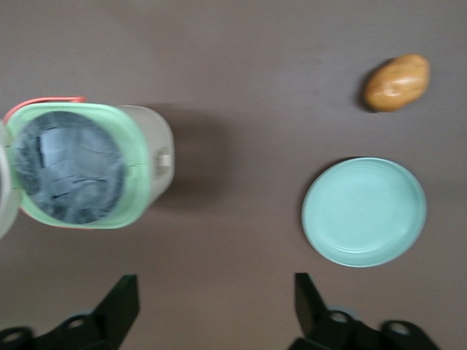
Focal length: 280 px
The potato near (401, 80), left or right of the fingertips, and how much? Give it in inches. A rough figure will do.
10 inches to the right

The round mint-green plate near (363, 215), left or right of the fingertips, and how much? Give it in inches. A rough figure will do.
9 inches to the right

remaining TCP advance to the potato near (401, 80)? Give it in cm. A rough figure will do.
26 centimeters

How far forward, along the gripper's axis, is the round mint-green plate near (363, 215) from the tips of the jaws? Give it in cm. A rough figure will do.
33 centimeters

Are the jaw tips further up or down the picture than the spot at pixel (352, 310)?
up

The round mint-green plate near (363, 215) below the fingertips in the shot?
no

